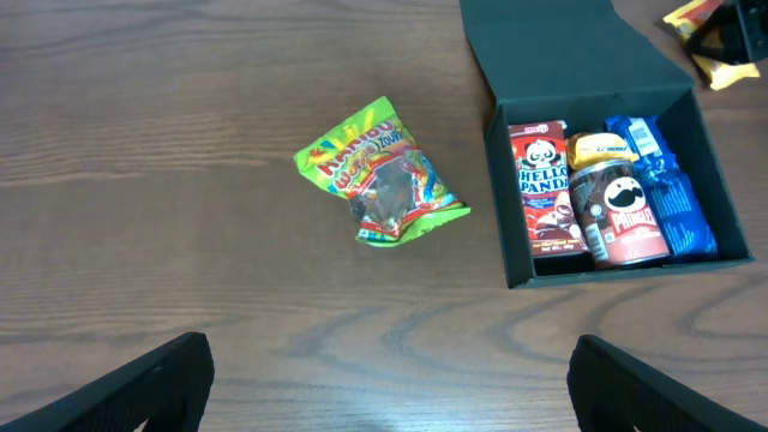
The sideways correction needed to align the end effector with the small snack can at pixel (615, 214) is 9 inches right.
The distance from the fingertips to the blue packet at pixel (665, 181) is 16 inches.
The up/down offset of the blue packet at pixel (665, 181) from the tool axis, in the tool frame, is 3 inches down.
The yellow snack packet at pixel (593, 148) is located 15 inches from the end effector's fingertips.
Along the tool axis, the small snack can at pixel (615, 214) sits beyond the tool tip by 10 inches.
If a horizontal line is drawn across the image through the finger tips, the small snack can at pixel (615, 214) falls above it.
